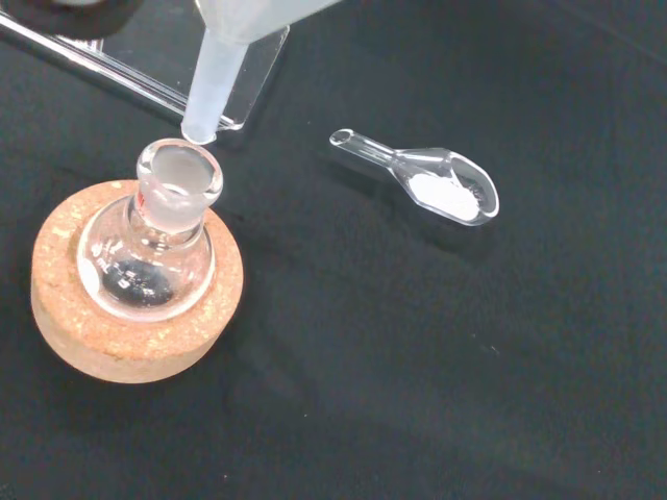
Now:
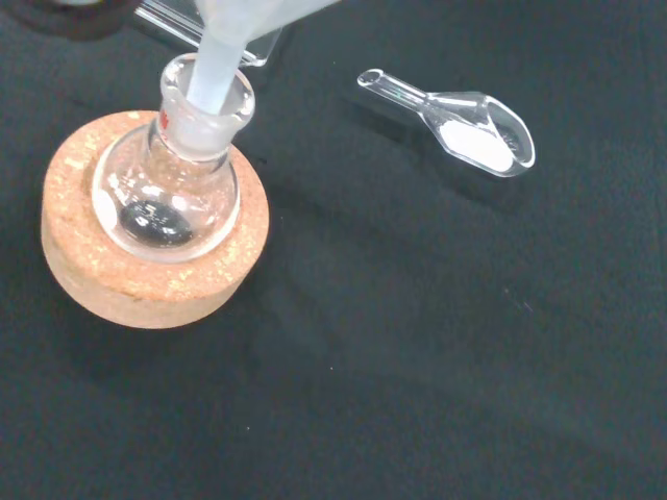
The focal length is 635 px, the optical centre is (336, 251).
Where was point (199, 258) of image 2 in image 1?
[177, 317]
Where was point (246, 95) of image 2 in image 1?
[215, 174]
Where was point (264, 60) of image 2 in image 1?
[241, 124]
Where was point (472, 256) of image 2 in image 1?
[441, 303]
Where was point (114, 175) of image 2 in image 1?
[96, 244]
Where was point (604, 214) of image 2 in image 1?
[569, 257]
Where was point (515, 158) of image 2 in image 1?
[480, 209]
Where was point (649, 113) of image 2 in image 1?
[613, 158]
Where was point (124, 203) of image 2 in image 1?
[106, 271]
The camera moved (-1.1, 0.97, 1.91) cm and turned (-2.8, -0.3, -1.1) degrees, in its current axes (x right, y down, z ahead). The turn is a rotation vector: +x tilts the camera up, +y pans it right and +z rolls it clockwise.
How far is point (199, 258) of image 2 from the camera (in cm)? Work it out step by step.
Same point in image 1: (177, 317)
Lens distortion: small
Without the rotation = (177, 317) rotated by (2.8, 0.3, 1.1) degrees = (180, 283)
Shift in y = 283 - 258 = 25 px
Pixels from centre = 283 - 251 = 32 px
Depth = (focal length * move down - pixels from centre * move ahead) / shift = (635 * 0.97 - 32 * 1.91) / 25 = (615.95 - 61.12) / 25 = 554.83 / 25 = 22.2 cm
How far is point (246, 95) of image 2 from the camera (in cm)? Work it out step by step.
Same point in image 1: (215, 174)
Lens distortion: small
Without the rotation = (215, 174) rotated by (2.8, 0.3, 1.1) degrees = (219, 140)
Shift in y = 140 - 95 = 45 px
Pixels from centre = 140 - 251 = -111 px
Depth = (focal length * move down - pixels from centre * move ahead) / shift = (635 * 0.97 - (-111) * 1.91) / 45 = (615.95 - (-212.01)) / 45 = 827.96 / 45 = 18.4 cm
